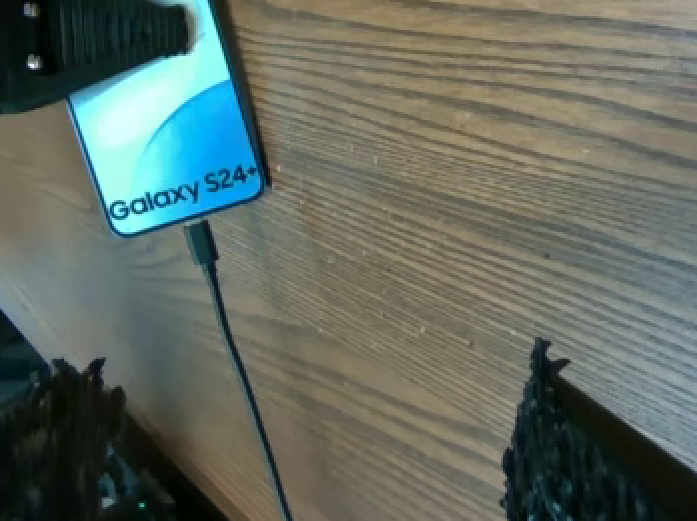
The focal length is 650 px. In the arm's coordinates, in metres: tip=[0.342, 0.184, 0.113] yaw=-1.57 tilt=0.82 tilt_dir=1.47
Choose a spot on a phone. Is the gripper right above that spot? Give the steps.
Phone: at (164, 126)
Going straight down, the gripper lands at: (655, 186)
Error right in the image ≈ -0.197 m
Error up in the image ≈ -0.020 m (as if seen from straight overhead; perspective puts the point's pixel above the landing spot)
Image right, in the arm's axes = (cos(yaw), sin(yaw)) = (cos(-1.57), sin(-1.57)) = (0.001, -1.000)
Image up, in the arm's axes = (-sin(yaw), cos(yaw)) = (1.000, 0.001)
Move = error right × image right + error up × image up = -0.197 × (0.001, -1.000) + (-0.020) × (1.000, 0.001) = (-0.020, 0.197) m
New position = tip + move = (0.342, 0.184) + (-0.020, 0.197) = (0.322, 0.381) m
Distance to move = √((-0.020)² + 0.197²) = 0.198 m
Lined up (within 0.02 m)? 0.198 ≥ 0.02, so no
